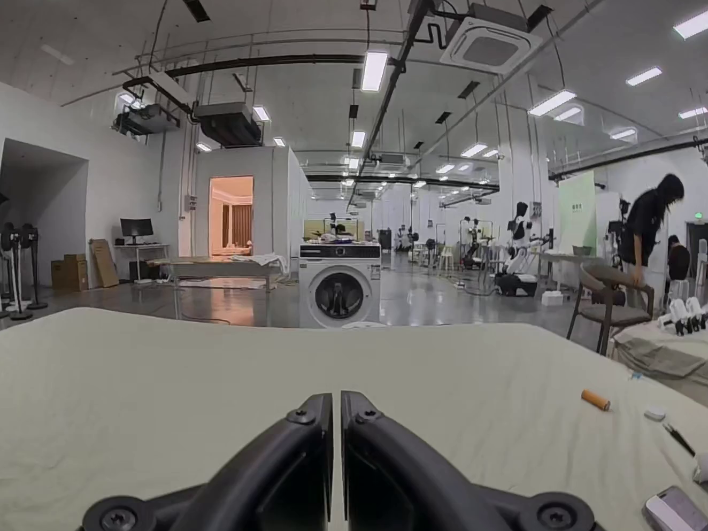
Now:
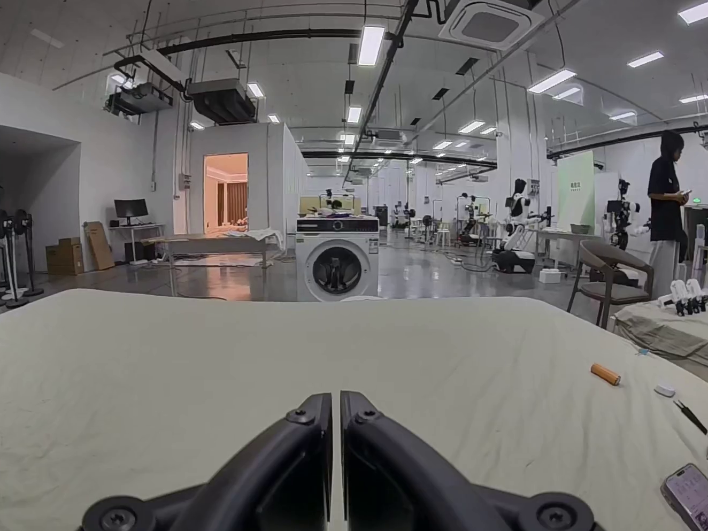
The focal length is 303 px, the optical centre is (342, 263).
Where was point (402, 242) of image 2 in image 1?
[405, 266]
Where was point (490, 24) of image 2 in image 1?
[490, 48]
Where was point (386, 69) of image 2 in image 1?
[389, 93]
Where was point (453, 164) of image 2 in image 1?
[456, 188]
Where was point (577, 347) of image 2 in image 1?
[570, 372]
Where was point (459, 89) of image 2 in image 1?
[461, 112]
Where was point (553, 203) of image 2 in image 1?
[555, 225]
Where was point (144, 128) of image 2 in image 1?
[151, 148]
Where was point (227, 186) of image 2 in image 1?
[232, 208]
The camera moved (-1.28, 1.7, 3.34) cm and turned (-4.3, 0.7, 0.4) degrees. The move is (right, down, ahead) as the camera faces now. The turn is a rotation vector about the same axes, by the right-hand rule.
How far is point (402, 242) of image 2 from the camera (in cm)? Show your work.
Match in image 1: (405, 266)
Lens distortion: small
Without the rotation = (405, 266) rotated by (4.3, -0.7, -0.4) degrees = (401, 243)
Shift in x = 401 - 402 = -1 px, too small to triangulate
Depth ≈ 765.0 cm
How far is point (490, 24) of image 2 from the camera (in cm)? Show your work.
Match in image 1: (490, 48)
Lens distortion: too large to triangulate
Depth ≈ 263.3 cm
